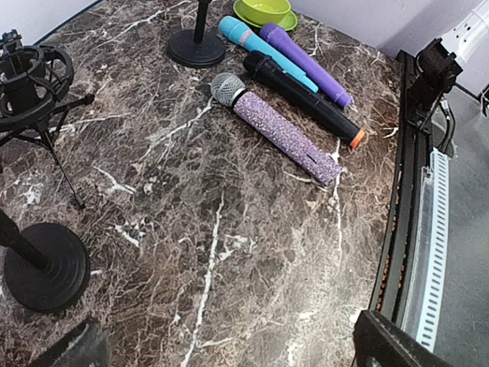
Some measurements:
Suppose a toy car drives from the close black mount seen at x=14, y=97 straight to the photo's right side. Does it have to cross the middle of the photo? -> Yes.
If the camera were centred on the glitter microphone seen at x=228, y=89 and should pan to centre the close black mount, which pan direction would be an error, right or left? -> Right.
